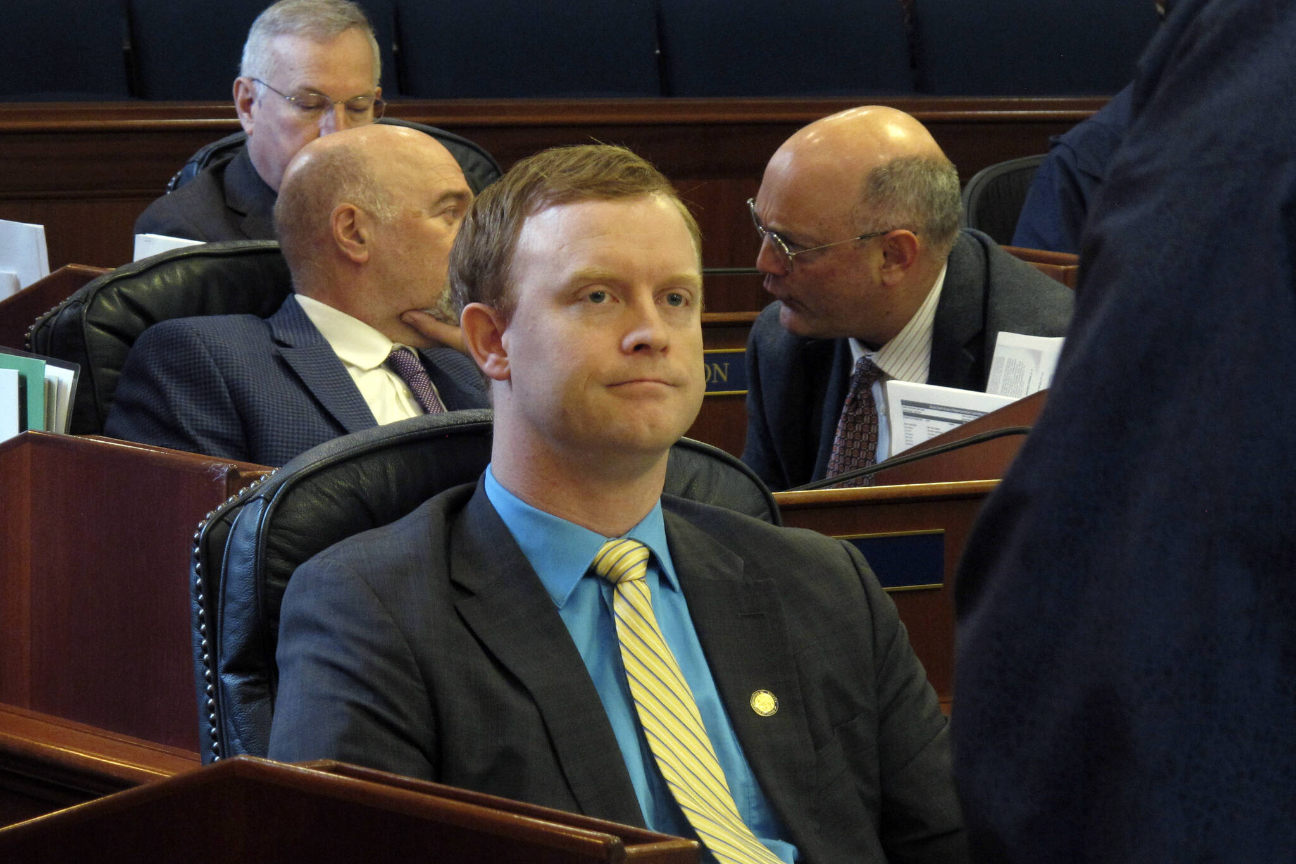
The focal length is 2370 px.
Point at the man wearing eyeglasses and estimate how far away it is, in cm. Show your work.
Location: (870, 292)
Opposite edges: (807, 481), (922, 126)
Apparent span = sqrt((922 - 807)^2 + (481 - 126)^2) = 373 px
Actual span: about 41.6 cm
Depth = focal length * actual span / apparent span = 2370 * 41.6 / 373 = 264.3 cm
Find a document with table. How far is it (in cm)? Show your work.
Location: (965, 406)
Opposite edges: (889, 429), (1060, 349)
Apparent span = sqrt((1060 - 889)^2 + (429 - 349)^2) = 189 px
Actual span: about 18.2 cm
Depth = focal length * actual span / apparent span = 2370 * 18.2 / 189 = 228.2 cm
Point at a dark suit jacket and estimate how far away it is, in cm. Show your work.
Location: (254, 386)
Opposite edges: (117, 388), (482, 383)
Apparent span = sqrt((482 - 117)^2 + (388 - 383)^2) = 365 px
Actual span: about 35.5 cm
Depth = focal length * actual span / apparent span = 2370 * 35.5 / 365 = 230.5 cm
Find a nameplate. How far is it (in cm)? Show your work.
Location: (905, 559)
Opposite edges: (840, 538), (943, 566)
Apparent span = sqrt((943 - 840)^2 + (566 - 538)^2) = 107 px
Actual span: about 9.4 cm
Depth = focal length * actual span / apparent span = 2370 * 9.4 / 107 = 208.2 cm
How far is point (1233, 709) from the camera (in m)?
1.15
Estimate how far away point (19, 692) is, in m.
2.02
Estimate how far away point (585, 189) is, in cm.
176.5
